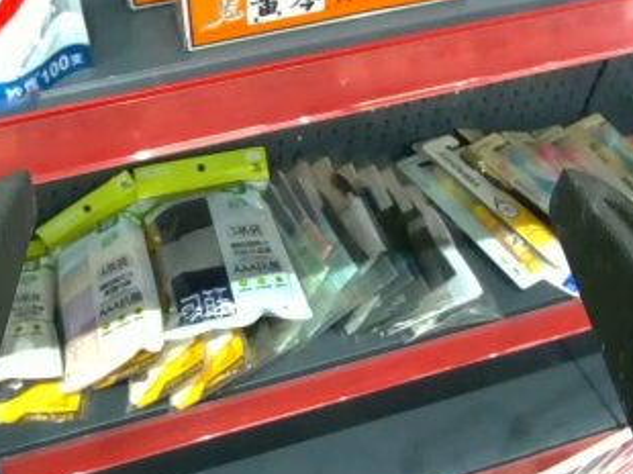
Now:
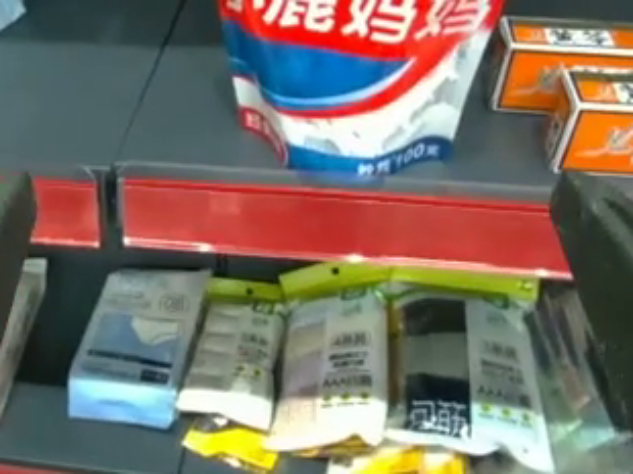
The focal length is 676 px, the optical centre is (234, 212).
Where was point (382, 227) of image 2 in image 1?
[51, 142]
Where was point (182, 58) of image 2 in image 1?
out of view
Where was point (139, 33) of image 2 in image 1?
out of view
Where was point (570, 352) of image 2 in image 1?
[309, 212]
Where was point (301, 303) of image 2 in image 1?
[63, 249]
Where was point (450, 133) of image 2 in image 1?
[84, 38]
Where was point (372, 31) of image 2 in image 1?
out of view
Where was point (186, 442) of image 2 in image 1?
out of view
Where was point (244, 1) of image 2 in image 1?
out of view
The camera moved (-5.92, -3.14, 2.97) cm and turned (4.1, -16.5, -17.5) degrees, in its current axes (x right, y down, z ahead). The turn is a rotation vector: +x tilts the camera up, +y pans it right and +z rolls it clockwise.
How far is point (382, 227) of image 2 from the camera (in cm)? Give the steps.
Match in image 1: (51, 142)
Lens distortion: small
With the camera's turn undone = (51, 142) rotated by (-4.1, 16.5, 17.5) degrees = (269, 171)
Shift in x = 269 - 382 = -113 px
Pixels from centre = 269 - 234 = 35 px
Depth = (focal length · move right - pixels from centre · move ahead) / shift = (676 · (-5.92) - 35 · 2.97) / (-113) = (-4001.92 - 103.95) / (-113) = -4105.87 / (-113) = 36.3 cm
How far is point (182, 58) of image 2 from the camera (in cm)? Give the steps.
Match in image 1: out of view, so can't triangulate
Estimated depth ≈ 47.1 cm
